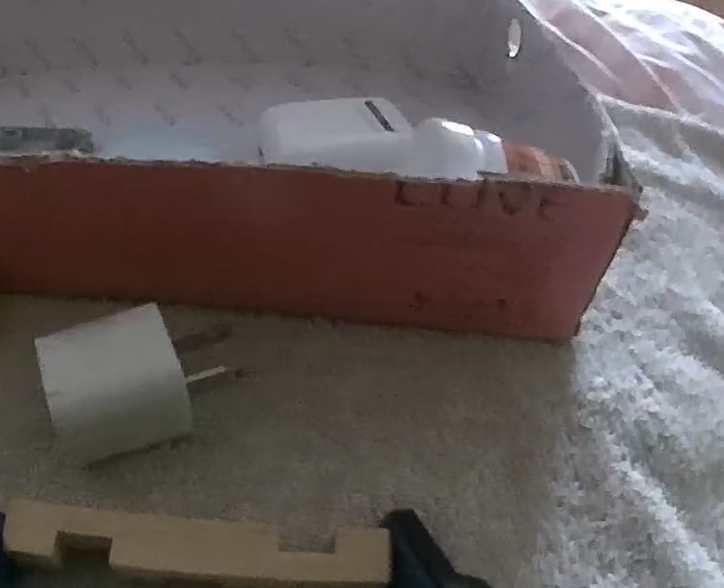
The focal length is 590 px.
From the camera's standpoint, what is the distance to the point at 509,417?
0.145m

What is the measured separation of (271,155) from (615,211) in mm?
106

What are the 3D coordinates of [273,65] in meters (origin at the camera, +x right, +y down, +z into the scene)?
(-0.037, -0.111, 0.268)

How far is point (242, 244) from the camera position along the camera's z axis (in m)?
0.137

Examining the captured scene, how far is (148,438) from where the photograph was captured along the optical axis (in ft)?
0.380

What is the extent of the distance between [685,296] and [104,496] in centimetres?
19.8

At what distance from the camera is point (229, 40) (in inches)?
10.24

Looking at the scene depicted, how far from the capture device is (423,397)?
0.145 m

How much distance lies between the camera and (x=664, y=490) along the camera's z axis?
0.447 ft

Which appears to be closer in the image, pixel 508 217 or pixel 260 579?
pixel 260 579

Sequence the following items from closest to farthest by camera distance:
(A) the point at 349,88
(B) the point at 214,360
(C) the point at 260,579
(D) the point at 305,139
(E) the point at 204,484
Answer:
(C) the point at 260,579
(E) the point at 204,484
(B) the point at 214,360
(D) the point at 305,139
(A) the point at 349,88

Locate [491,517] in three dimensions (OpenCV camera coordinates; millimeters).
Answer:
(32, 49, 125)

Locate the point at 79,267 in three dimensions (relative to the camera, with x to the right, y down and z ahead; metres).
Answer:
(-0.073, -0.008, 0.141)

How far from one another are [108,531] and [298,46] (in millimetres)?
236

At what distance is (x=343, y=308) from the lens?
0.154m

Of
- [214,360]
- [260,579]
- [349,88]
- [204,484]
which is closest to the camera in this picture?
[260,579]

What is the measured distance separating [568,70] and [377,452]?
144 millimetres

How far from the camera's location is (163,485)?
11.7 cm

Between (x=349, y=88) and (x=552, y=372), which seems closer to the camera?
(x=552, y=372)

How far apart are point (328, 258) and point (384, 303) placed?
0.021 meters

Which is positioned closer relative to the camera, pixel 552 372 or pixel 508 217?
pixel 508 217

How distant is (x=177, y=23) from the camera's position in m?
0.251

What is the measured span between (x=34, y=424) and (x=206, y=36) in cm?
20.8
